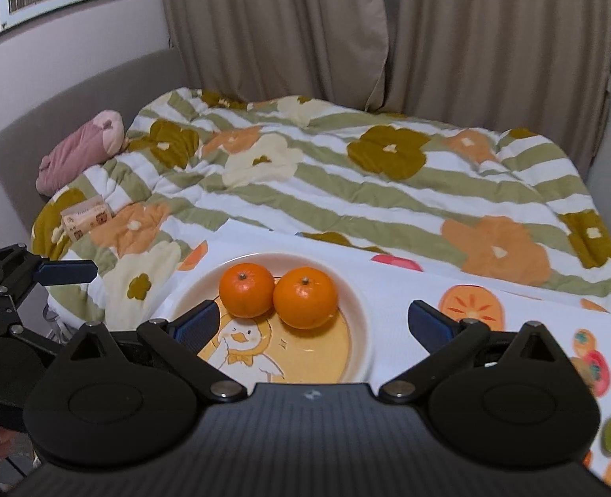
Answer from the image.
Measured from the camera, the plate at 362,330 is 258 mm away.
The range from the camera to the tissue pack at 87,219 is 661 mm.
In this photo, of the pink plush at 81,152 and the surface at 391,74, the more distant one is the surface at 391,74.
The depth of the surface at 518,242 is 559 mm.
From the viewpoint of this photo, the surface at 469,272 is 535 mm away.
